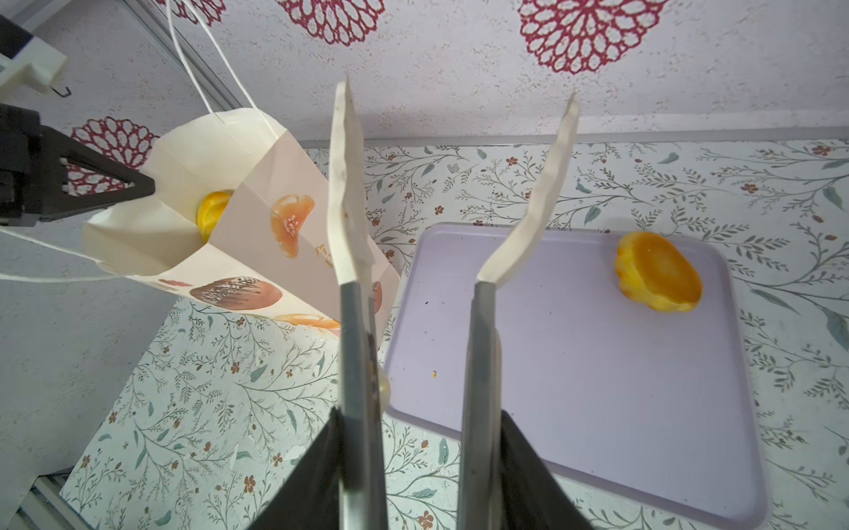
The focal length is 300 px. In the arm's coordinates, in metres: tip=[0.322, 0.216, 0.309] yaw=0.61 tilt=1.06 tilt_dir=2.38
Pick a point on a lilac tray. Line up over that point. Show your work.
Lilac tray: pixel (626, 398)
Going straight down, the gripper lands at: (418, 427)
Gap right in the image: about 0.132 m
Gap up in the image: about 0.038 m
Image right, in the arm's axes = (cos(yaw), sin(yaw)) = (cos(0.61), sin(0.61)) = (0.820, 0.573)
Image up, in the arm's axes = (-sin(yaw), cos(yaw)) = (-0.573, 0.820)
Move = gap right * image right + gap up * image up = 0.132 * (0.820, 0.573) + 0.038 * (-0.573, 0.820) = (0.086, 0.107) m
Goal = tip + move = (0.322, 0.216) + (0.086, 0.107) = (0.408, 0.323) m
Distance to move = sqrt(0.086^2 + 0.107^2) = 0.137 m
Lined up before moving (within 0.02 m)? 0.137 >= 0.02, so no
